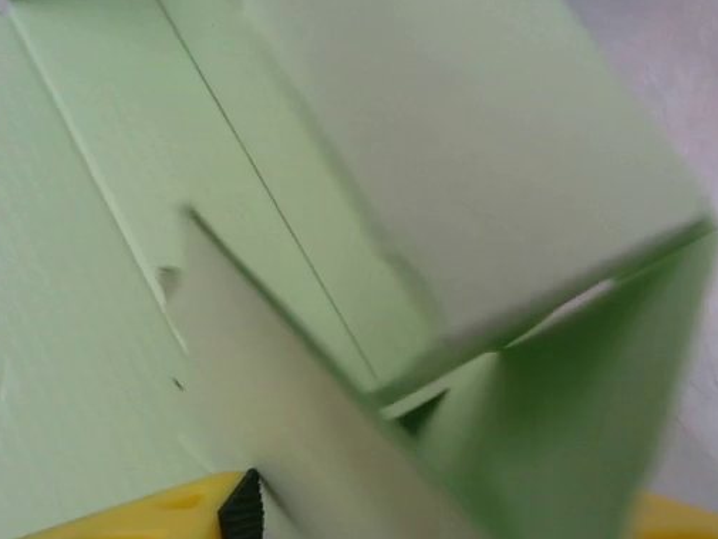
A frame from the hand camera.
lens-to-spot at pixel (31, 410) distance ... 126 millimeters
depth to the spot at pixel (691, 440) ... 164 millimeters
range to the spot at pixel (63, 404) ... 128 millimeters
